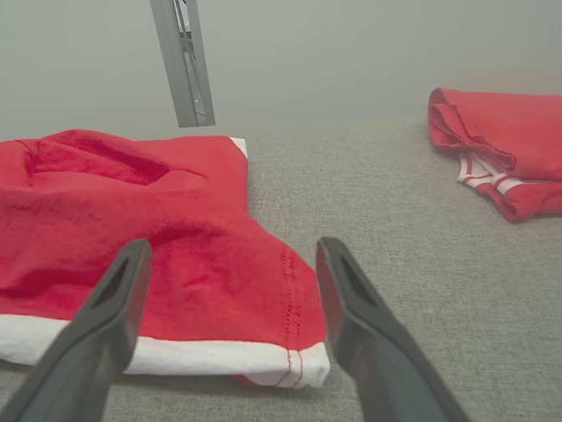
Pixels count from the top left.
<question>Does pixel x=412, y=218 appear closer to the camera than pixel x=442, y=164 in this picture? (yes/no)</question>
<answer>yes</answer>
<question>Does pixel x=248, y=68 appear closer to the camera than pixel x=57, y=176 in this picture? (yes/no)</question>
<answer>no</answer>
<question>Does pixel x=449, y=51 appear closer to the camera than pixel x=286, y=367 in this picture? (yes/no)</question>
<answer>no</answer>
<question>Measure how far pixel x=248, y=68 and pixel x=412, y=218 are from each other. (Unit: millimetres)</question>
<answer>514</answer>
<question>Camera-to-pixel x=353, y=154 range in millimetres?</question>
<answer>368</answer>
